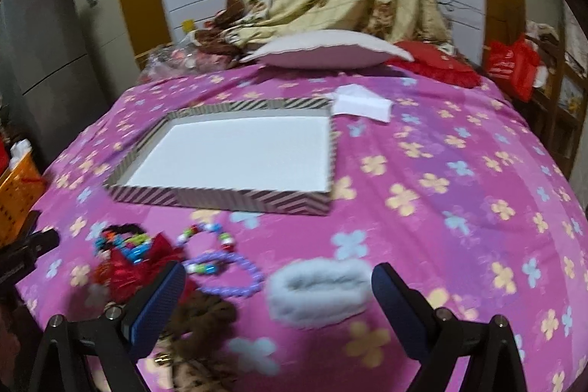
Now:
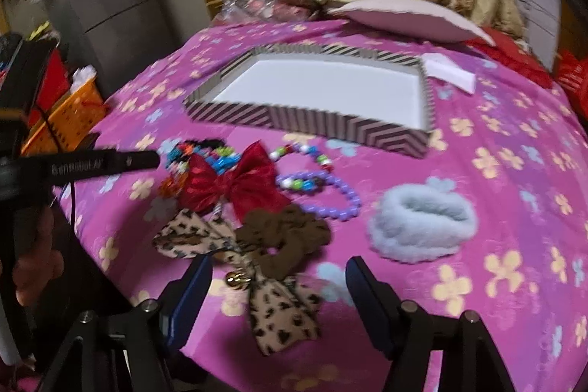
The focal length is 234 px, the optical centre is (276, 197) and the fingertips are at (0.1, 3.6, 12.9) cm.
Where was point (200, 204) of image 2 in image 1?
[125, 293]
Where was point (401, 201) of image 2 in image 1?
[288, 284]
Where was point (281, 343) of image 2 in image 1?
out of view
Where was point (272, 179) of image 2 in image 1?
[178, 266]
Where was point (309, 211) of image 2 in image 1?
[214, 293]
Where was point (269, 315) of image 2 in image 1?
[188, 391]
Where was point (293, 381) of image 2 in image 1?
out of view
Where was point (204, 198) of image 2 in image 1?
[127, 287]
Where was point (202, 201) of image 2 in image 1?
[126, 290]
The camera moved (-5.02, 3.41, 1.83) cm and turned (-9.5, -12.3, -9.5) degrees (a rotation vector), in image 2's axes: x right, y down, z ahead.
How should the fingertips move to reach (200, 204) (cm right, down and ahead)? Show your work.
Same point in image 1: (125, 293)
Lens distortion: too large to triangulate
Depth by eye: about 21.6 cm
Right of the camera: about -7.3 cm
Down from the camera: about 0.6 cm
From the fingertips = (right, down, depth) - fingertips = (-7.3, 0.6, 21.6) - (0.1, 3.6, 12.9) = (-7.4, -3.0, 8.7) cm
Is that point where the fingertips would close? no
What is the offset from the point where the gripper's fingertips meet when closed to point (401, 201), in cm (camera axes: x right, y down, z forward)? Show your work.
Same point in image 1: (288, 284)
Lens distortion: too large to triangulate
Depth by eye: about 13.8 cm
Right of the camera: about 8.2 cm
Down from the camera: about 0.3 cm
From the fingertips = (right, down, depth) - fingertips = (8.2, 0.3, 13.8) - (0.1, 3.6, 12.9) = (8.1, -3.3, 0.9) cm
Is that point where the fingertips would close? no
